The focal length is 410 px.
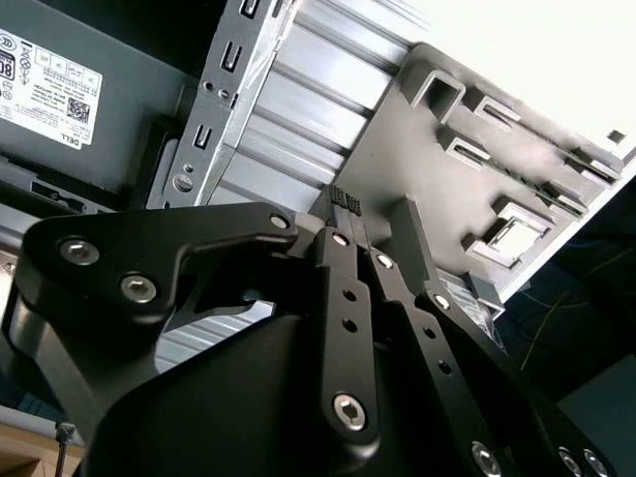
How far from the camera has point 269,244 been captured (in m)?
0.104

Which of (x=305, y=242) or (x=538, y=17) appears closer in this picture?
(x=305, y=242)

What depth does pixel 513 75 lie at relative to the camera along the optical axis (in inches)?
12.87

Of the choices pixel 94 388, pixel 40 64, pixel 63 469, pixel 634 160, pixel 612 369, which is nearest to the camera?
pixel 94 388

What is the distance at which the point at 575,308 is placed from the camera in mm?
1520

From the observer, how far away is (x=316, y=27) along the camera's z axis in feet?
1.024

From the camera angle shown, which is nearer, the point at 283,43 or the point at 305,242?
the point at 305,242

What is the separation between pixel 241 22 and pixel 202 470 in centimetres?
15.5

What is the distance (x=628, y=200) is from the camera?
125.7 centimetres

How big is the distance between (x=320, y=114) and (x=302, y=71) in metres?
0.037

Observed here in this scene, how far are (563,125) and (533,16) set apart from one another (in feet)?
0.307

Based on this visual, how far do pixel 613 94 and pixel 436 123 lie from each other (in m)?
0.143

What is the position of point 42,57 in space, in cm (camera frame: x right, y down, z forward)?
(-12.4, -8.2, 18.1)

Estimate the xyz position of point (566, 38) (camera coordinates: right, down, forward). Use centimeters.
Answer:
(18.9, -15.2, 31.2)

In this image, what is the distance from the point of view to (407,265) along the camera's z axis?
12.39 inches

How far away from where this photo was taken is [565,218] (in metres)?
0.392

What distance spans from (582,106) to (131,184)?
35.1 cm

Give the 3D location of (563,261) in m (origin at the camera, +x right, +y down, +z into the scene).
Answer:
(0.840, 0.078, 1.404)

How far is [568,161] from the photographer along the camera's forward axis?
356mm

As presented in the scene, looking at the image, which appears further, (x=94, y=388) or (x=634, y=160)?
(x=634, y=160)

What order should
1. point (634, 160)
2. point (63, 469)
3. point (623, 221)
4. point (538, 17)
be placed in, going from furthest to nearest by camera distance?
1. point (623, 221)
2. point (63, 469)
3. point (634, 160)
4. point (538, 17)

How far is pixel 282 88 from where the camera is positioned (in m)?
0.338

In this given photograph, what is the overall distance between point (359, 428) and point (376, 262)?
0.067 meters
